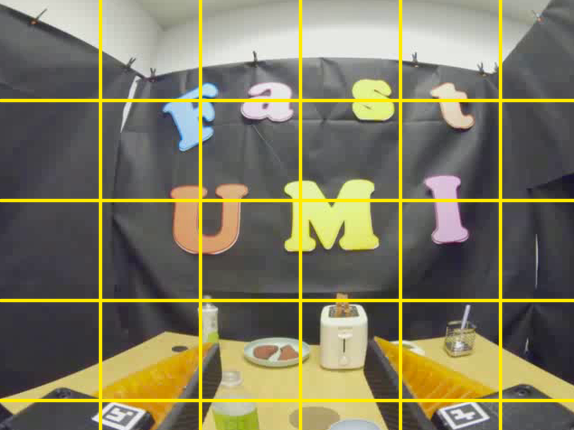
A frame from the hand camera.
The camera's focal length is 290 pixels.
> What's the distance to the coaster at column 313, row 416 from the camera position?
42.8 cm.
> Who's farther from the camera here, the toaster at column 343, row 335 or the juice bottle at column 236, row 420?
The toaster.
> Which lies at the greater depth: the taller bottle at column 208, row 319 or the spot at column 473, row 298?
The spot at column 473, row 298.
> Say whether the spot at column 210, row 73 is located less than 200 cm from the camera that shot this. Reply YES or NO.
YES.
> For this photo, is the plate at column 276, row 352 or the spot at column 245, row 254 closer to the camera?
The plate at column 276, row 352.
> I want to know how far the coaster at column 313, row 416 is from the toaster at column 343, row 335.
28.3 cm.
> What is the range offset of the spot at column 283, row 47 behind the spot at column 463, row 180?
35.0 cm.
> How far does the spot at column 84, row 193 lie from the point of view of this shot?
96.2 cm.
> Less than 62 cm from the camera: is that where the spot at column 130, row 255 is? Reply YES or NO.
NO.
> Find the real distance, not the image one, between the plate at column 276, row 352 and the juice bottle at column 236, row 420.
55.2 cm.
